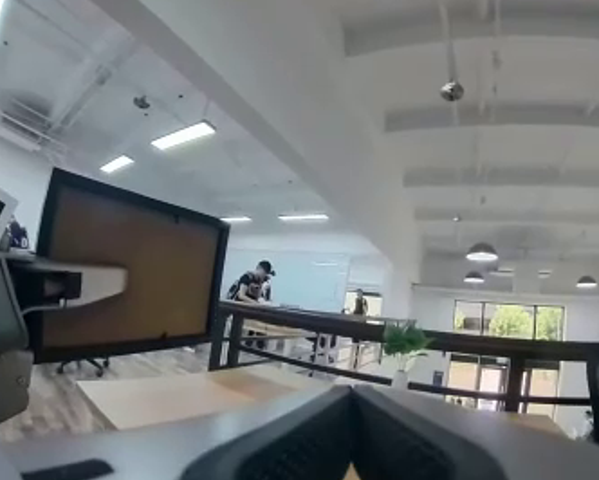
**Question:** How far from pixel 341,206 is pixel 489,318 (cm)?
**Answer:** about 488 centimetres

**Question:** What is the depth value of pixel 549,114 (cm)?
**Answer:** about 238 centimetres

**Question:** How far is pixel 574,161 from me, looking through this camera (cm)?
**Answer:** about 285 centimetres

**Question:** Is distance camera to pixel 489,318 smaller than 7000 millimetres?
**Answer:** yes

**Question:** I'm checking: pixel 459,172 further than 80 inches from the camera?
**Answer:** yes

